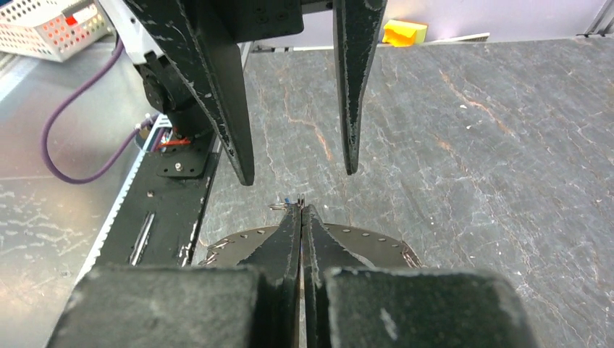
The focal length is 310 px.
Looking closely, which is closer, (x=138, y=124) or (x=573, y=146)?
(x=573, y=146)

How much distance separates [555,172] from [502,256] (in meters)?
0.159

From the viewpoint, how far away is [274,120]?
51.3 cm

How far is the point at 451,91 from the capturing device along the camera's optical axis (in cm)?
52.5

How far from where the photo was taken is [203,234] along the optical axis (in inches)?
15.54

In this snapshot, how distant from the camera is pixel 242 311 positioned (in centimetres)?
3.1

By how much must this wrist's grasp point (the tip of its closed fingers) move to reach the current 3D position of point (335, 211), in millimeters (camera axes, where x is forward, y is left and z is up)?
(252, -40, -30)

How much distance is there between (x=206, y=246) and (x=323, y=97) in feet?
1.016

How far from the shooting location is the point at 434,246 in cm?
36.2

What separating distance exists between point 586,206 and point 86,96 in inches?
31.98

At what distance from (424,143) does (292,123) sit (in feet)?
0.670

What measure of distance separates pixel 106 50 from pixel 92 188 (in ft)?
1.331

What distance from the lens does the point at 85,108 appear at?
57.1 centimetres

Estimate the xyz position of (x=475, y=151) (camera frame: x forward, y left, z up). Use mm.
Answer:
(443, -242, 33)

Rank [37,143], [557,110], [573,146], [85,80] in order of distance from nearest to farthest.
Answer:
[573,146]
[557,110]
[37,143]
[85,80]

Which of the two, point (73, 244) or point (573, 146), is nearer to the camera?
point (73, 244)

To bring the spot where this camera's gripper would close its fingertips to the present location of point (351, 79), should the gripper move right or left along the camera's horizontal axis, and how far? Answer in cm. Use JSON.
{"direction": "right", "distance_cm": 2.0}

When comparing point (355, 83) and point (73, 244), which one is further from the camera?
point (73, 244)

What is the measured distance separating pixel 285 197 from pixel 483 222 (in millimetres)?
247

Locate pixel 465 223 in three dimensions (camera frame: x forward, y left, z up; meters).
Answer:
(0.377, -0.194, -0.059)

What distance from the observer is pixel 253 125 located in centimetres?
51.1

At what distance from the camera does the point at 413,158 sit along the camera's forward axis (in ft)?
1.458

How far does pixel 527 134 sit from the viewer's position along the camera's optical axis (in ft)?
1.491

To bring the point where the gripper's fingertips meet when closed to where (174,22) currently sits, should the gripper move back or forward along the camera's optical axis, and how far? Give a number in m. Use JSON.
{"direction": "back", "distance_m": 0.039}

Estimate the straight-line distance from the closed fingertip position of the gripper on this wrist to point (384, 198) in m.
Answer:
0.279

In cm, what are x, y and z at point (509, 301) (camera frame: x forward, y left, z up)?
(3.2, -2.1, -1.3)

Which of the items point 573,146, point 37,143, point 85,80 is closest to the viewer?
point 573,146
